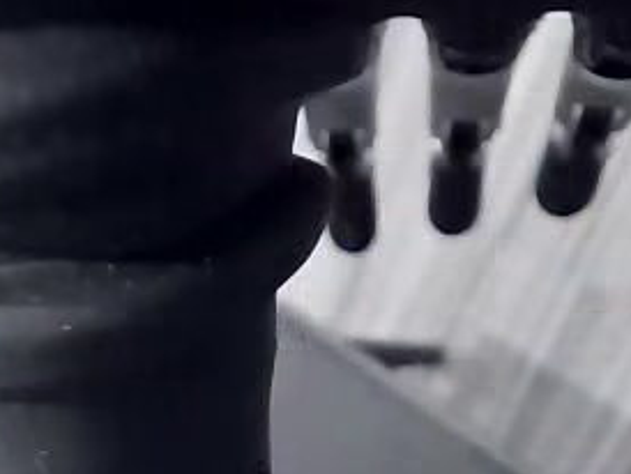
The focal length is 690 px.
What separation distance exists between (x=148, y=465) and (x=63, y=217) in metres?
0.02

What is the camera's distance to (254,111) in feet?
0.18

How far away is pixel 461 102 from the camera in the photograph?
0.464ft

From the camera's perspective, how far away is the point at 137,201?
0.174 feet

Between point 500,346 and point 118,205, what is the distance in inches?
26.11

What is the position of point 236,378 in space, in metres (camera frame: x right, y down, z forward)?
(-0.007, 0.013, 0.064)

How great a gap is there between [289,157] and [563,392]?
0.63m

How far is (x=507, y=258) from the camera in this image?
0.67m

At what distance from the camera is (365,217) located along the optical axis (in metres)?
0.18

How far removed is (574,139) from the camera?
0.477 ft

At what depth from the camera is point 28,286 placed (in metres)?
0.06

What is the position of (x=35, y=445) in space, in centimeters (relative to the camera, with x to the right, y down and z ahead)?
(-2.2, 1.7, 5.8)

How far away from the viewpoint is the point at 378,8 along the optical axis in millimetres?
66

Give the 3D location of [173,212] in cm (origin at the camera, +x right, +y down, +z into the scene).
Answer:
(-1.0, -0.2, 5.5)

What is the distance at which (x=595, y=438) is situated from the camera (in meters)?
0.61

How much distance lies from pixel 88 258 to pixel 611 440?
64.5cm

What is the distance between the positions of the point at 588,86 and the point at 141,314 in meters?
0.10
